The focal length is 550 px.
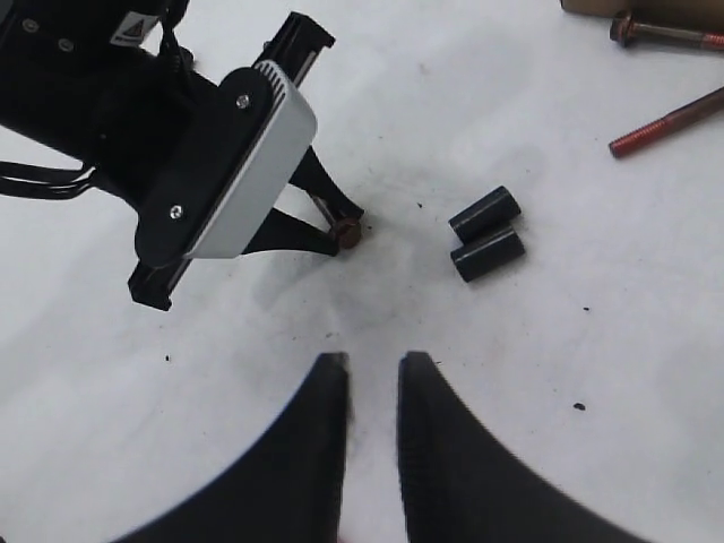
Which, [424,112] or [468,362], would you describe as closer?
[468,362]

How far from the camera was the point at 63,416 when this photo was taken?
0.363 metres

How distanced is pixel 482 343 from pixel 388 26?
23.8cm

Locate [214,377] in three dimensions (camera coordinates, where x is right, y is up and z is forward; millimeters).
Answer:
(-90, -76, 325)

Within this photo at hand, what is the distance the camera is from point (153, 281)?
0.753ft

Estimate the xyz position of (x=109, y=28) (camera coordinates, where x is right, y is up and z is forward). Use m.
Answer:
(-0.086, 0.073, 0.186)

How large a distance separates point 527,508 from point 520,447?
0.627 feet

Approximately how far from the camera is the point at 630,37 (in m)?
0.298

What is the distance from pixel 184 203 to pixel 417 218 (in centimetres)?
15.6

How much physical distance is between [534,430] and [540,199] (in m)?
0.115

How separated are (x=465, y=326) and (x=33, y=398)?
11.99 inches

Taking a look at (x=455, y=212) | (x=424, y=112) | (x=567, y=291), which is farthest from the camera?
(x=424, y=112)

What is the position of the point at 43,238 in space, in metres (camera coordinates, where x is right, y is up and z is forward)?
(-0.264, 0.008, 0.455)

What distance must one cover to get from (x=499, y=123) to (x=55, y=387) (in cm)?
33.6

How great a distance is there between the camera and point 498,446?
0.083 meters

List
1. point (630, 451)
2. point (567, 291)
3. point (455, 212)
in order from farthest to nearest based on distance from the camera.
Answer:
point (455, 212) > point (567, 291) > point (630, 451)

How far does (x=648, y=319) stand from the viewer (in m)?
0.243

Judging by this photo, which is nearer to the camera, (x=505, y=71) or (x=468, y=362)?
(x=468, y=362)

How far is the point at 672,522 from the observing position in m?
0.210

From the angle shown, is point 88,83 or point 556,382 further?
point 556,382

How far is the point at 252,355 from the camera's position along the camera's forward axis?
1.051 feet

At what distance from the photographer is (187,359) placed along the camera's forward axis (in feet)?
1.114

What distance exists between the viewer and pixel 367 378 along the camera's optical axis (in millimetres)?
285
